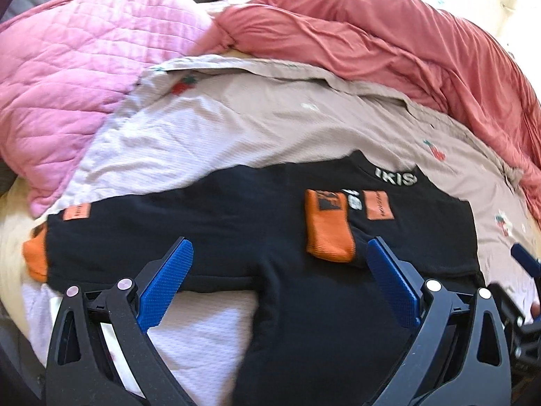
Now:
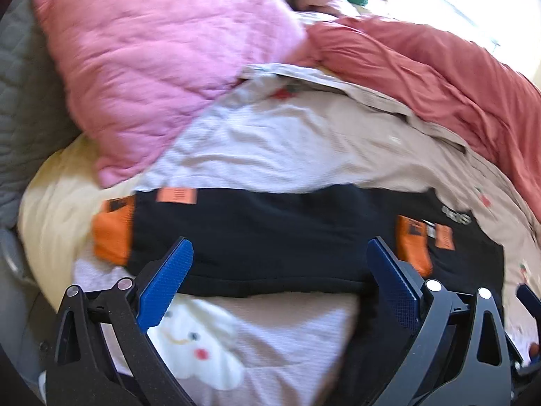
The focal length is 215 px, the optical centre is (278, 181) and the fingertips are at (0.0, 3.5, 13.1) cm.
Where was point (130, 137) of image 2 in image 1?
[44, 168]
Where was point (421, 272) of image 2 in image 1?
[340, 254]
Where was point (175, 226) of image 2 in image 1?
[75, 240]
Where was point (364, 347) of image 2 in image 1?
[259, 353]
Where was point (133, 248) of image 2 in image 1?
[48, 265]
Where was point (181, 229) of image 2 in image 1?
[77, 242]
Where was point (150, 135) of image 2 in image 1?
[61, 161]
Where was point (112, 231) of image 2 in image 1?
[35, 253]
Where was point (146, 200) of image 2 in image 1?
[55, 221]
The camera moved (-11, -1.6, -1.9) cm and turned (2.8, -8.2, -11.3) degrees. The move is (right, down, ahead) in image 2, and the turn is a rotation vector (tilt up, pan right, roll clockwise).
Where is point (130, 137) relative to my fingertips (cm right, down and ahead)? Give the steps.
Same point in image 1: (44, 168)
Lens distortion: too large to triangulate
Estimated depth ≈ 24.4 cm
Right of the camera ≈ -20.6 cm
Down from the camera ≈ -6.2 cm
From the fingertips = (right, down, depth) − fingertips = (-20.6, -6.2, 24.4) − (0.0, 3.5, 13.1) = (-20.6, -9.7, 11.3) cm
Is that point where the fingertips would close? no
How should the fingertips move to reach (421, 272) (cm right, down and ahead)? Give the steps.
Same point in image 1: (340, 254)
Lens distortion: too large to triangulate
Estimated depth ≈ 21.7 cm
Right of the camera ≈ 18.8 cm
Down from the camera ≈ 11.9 cm
From the fingertips = (right, down, depth) − fingertips = (18.8, 11.9, 21.7) − (0.0, 3.5, 13.1) = (18.8, 8.4, 8.6) cm
Is that point where the fingertips would close? no
